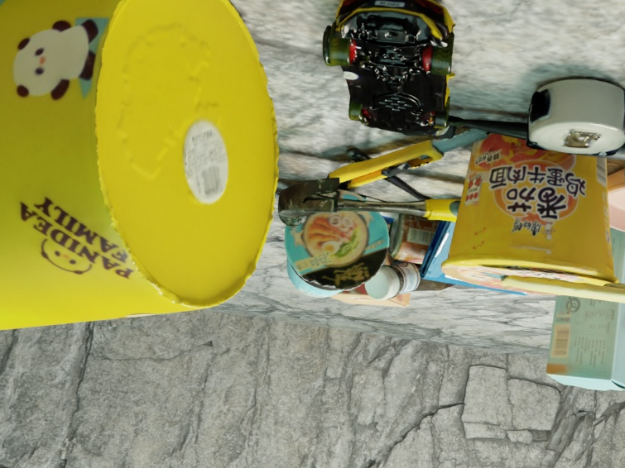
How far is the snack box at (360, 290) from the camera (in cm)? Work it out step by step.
Endpoints: (331, 297), (387, 254)
Physical size ~ 9.3 cm
Apparent size = sqrt((387 - 331)**2 + (297 - 254)**2) = 71 px
Focal length ~ 760 px
Depth = focal length * physical size / apparent size = 760 * 9.3 / 71 = 99.5 cm
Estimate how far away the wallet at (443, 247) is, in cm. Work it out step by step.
Endpoints: (420, 274), (526, 294)
Physical size ~ 11.9 cm
Apparent size = sqrt((526 - 420)**2 + (294 - 274)**2) = 108 px
Depth = focal length * physical size / apparent size = 760 * 11.9 / 108 = 83.7 cm
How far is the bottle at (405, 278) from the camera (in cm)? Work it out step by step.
Endpoints: (372, 298), (445, 283)
Physical size ~ 9.1 cm
Apparent size = sqrt((445 - 372)**2 + (298 - 283)**2) = 75 px
Depth = focal length * physical size / apparent size = 760 * 9.1 / 75 = 92.2 cm
